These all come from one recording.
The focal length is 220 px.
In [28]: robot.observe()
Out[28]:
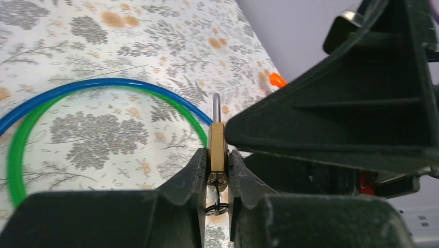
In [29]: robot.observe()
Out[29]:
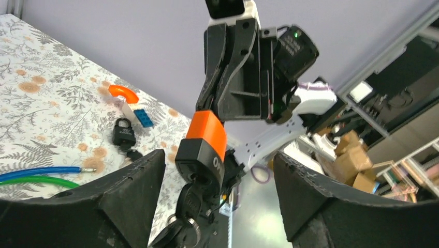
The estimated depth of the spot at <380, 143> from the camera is 440.7 centimeters.
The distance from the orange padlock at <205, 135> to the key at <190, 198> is 3.9 centimeters.
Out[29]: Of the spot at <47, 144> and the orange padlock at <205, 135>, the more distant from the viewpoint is the spot at <47, 144>.
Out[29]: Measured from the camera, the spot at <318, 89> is 48.4 centimeters away.
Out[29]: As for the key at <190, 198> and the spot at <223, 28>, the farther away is the spot at <223, 28>.
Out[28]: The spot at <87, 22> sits 39.4 centimeters from the camera.
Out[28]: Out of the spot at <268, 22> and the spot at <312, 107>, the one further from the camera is the spot at <268, 22>.
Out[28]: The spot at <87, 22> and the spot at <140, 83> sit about 15.3 centimeters from each other.
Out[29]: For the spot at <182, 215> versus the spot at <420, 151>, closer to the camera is the spot at <182, 215>.
